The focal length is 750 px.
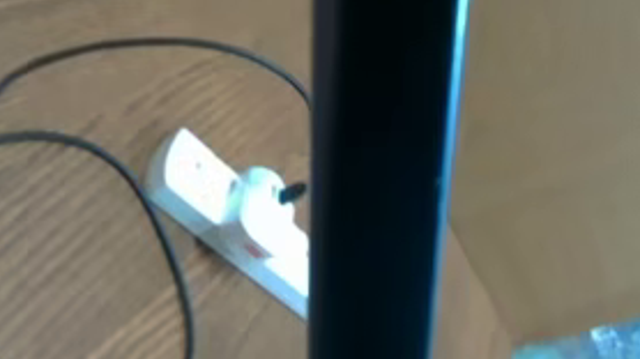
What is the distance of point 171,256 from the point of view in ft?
1.724

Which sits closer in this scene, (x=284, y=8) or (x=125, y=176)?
(x=125, y=176)

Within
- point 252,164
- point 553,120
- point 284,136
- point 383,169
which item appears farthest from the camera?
point 553,120

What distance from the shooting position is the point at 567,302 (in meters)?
1.022

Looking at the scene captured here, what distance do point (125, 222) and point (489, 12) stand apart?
573 mm

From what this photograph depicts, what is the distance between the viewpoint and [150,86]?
581 mm

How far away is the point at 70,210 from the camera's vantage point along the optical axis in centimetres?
46.6

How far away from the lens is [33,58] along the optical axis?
488 millimetres

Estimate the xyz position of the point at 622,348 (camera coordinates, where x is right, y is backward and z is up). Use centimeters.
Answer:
(42.7, -104.6, -23.9)

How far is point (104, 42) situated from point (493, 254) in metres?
0.650

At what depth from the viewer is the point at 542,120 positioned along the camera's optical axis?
936 millimetres

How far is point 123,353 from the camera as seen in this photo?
0.459m

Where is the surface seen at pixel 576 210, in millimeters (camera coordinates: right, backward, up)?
(333, -968, -41)

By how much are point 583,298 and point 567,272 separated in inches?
1.75

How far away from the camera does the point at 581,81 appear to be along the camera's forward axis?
90.5 centimetres

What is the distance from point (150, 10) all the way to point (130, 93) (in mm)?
95

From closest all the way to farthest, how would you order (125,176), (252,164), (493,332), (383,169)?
1. (383,169)
2. (125,176)
3. (252,164)
4. (493,332)

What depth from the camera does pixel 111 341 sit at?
0.455 metres

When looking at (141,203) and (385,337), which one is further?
(141,203)

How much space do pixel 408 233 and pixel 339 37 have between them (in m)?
0.016

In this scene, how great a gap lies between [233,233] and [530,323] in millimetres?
644

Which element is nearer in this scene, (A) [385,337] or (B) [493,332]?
(A) [385,337]

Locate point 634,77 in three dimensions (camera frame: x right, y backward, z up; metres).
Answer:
(0.372, -0.885, 0.121)
